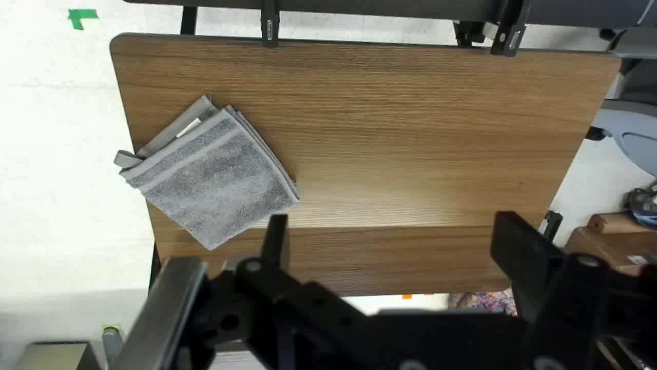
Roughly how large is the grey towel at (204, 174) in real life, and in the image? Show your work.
Physical size ~ 17.4 cm
Endpoints: (171, 124), (242, 232)
Size in pixels = sqrt((242 - 171)**2 + (232 - 124)**2) = 129 px
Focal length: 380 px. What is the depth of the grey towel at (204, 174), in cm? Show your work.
Distance from the camera = focal length * physical size / size in pixels = 380 * 17.4 / 129 = 51.3 cm
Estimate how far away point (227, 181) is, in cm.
50.8
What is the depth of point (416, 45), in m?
0.447
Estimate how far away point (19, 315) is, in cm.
155.7
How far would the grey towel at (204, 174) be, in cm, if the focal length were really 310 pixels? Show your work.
Distance from the camera = focal length * physical size / size in pixels = 310 * 17.4 / 129 = 41.8 cm
